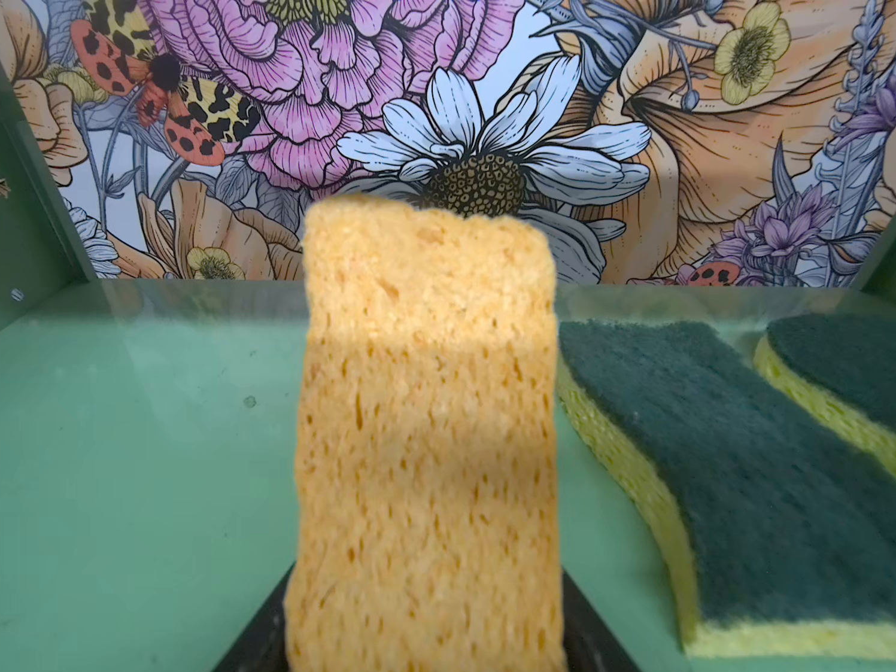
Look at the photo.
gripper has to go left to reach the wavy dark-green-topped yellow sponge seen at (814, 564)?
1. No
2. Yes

1.

